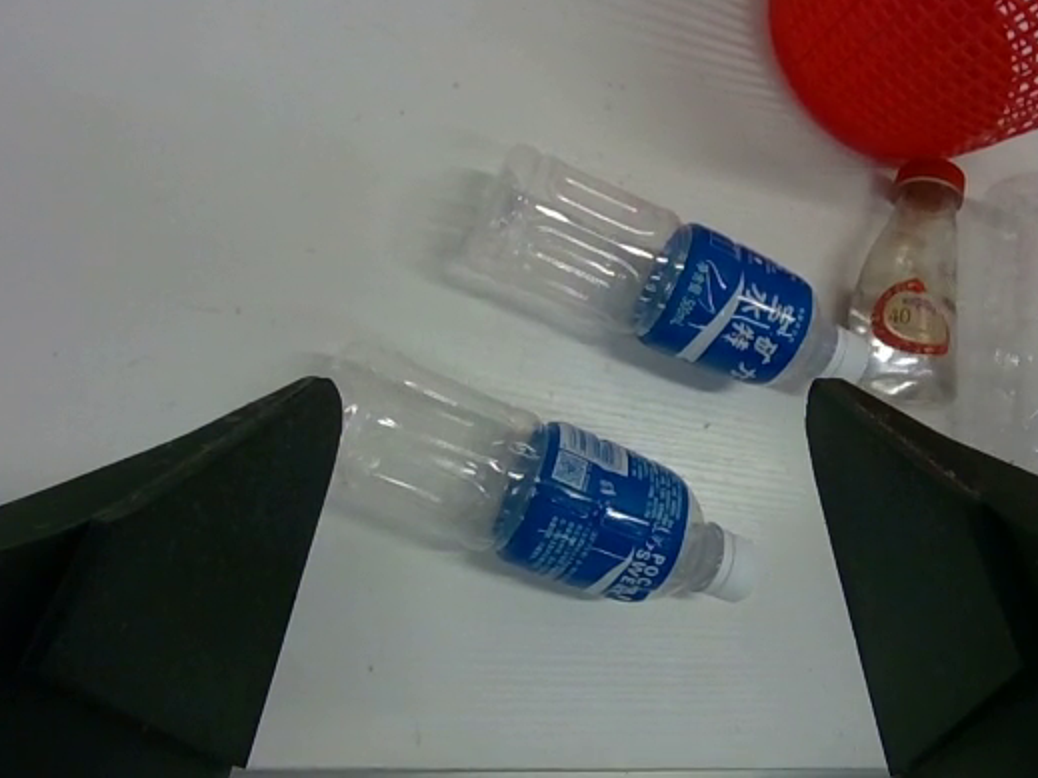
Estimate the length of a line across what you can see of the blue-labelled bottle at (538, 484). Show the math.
Actual span ≈ 5.9 cm
Endpoints: (508, 561), (563, 423)
Apparent span = √((563 − 508)² + (561 − 423)²) = 149 px
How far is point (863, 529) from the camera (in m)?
0.119
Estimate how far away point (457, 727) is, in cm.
33.3
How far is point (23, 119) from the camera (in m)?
0.336
